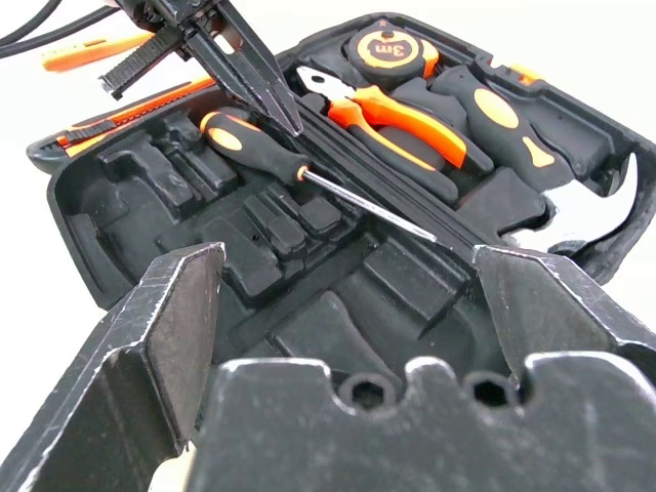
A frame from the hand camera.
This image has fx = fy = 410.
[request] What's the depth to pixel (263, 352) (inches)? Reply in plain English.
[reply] Close to 7.1 in.
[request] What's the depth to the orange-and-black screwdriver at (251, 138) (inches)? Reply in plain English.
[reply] It's about 9.6 in away.
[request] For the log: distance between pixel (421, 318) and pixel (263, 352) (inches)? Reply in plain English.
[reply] Somewhere around 2.9 in.
